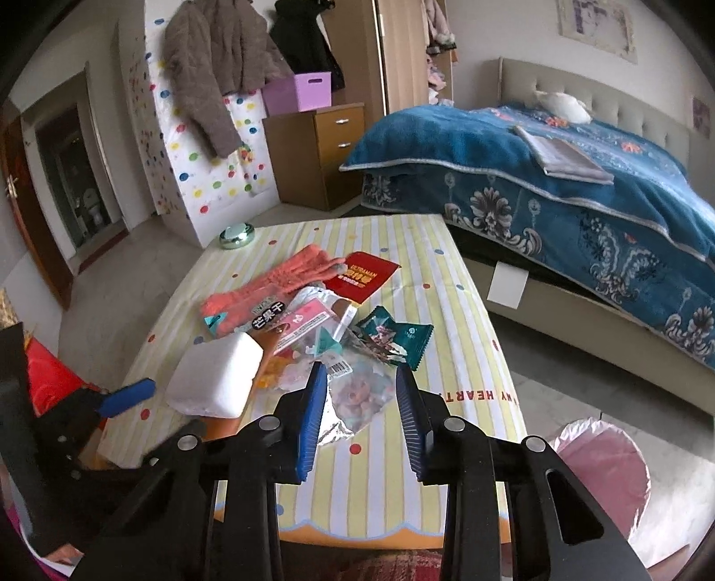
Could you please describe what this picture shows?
A two-jawed gripper faces a striped table scattered with wrappers and other small items in a bedroom, with a bed and hanging coats in the background.
Determine whether the teal wrapper near (393, 337) is positioned at a distance of less than 18 inches from the camera. (Y/N)
Y
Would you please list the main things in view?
In view are a gripper, a striped table, wrappers, a white block, a red packet, a bed, coats, a purple bin, a drawer cabinet and a pink-lined bin.
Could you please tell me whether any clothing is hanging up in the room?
Yes, there are coats hanging up in the room.
What's the distance from my viewpoint to the yellow striped table near (473, 322)? Use inches. Reply in plain English.
11.2 inches from the camera.
